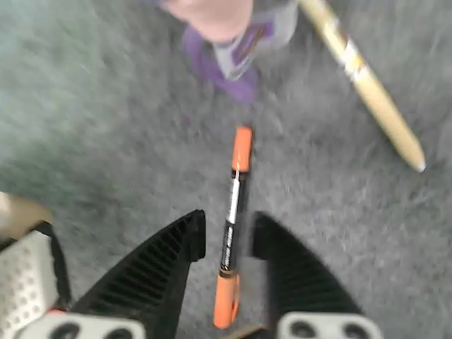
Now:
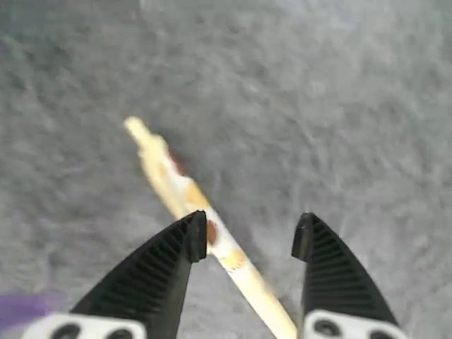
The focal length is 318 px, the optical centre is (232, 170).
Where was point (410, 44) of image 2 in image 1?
out of view
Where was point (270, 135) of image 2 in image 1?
out of view
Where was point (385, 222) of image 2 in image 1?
out of view
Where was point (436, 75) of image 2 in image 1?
out of view
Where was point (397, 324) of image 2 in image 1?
on the gripper
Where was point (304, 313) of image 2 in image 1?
on the gripper
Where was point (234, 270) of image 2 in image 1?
[355, 74]
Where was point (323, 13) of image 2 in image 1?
out of view
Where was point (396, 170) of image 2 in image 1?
out of view
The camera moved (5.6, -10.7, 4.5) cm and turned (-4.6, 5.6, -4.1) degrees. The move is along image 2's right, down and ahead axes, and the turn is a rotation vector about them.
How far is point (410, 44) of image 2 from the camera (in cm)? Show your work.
Match in image 1: out of view, so can't triangulate
Estimated depth ≈ 12.0 cm
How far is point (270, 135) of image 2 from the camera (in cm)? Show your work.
Match in image 1: out of view, so can't triangulate
Estimated depth ≈ 12.9 cm
